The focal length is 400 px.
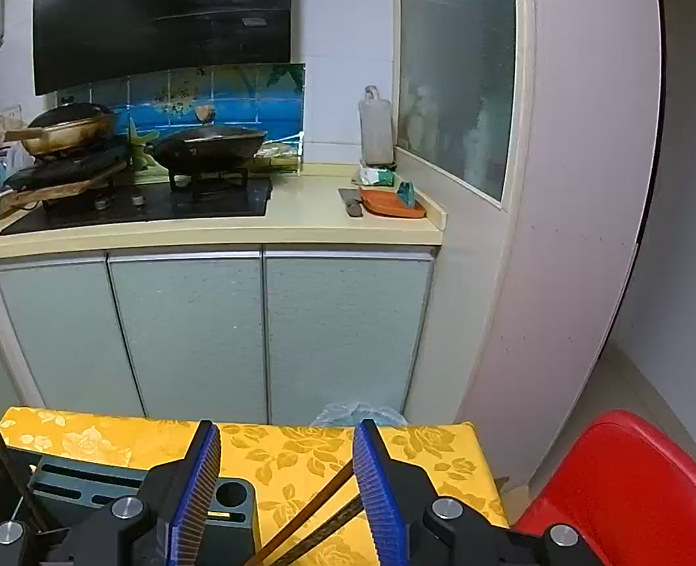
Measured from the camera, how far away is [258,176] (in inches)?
48.31

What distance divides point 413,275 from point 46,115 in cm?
105.7

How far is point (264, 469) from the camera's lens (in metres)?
0.408

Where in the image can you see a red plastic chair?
[651, 542]

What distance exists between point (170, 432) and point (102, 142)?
937 millimetres

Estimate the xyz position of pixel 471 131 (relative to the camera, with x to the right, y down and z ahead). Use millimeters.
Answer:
(254, -304, 745)

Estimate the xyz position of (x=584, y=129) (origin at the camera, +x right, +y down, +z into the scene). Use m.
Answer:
(0.389, -0.254, 0.539)

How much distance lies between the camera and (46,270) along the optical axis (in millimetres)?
779

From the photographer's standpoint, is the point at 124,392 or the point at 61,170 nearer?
the point at 61,170

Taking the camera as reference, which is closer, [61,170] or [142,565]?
[142,565]

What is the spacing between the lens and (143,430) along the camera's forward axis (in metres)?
0.431

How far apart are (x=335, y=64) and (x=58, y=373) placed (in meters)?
1.280

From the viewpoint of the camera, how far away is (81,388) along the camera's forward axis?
37.25 inches

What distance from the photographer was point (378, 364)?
3.365 ft

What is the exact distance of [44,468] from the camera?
19.3cm

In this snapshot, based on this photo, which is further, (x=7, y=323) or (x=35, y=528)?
(x=7, y=323)

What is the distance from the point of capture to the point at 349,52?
1.174m

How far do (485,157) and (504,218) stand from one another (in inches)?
5.87
